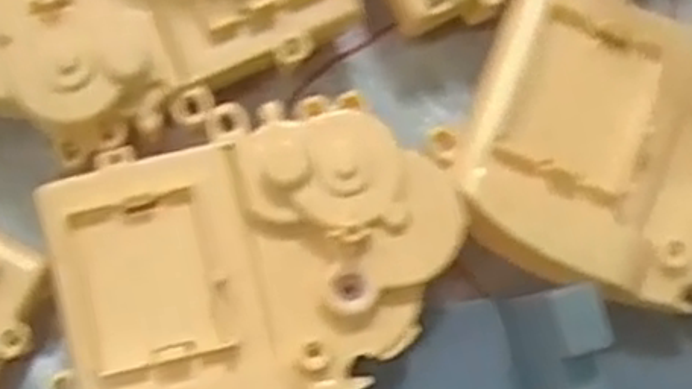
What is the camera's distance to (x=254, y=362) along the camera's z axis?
246mm

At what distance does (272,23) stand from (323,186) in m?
0.04

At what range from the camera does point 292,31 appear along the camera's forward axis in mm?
262

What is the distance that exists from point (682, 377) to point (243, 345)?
0.12 meters

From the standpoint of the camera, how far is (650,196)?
0.858 ft

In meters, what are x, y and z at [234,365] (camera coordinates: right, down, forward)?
(-0.026, 0.040, 0.244)

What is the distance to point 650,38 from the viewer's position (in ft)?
0.88

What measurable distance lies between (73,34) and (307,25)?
5.7 cm

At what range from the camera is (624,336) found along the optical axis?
0.909ft

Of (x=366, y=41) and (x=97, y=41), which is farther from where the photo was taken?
(x=366, y=41)

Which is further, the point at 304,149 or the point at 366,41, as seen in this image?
the point at 366,41

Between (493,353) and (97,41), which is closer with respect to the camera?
(97,41)

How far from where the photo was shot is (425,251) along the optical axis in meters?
0.25

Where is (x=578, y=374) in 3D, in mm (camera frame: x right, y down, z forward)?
(53, 41, 243)

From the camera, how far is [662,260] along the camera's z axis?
0.851ft

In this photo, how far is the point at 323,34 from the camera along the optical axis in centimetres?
26.5

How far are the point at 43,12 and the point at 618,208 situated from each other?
0.476 feet

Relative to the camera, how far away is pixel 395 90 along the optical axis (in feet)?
0.96

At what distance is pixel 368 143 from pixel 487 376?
2.74 inches

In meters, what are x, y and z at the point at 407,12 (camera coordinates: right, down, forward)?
(0.015, -0.045, 0.270)

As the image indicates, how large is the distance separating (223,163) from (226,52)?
29 millimetres
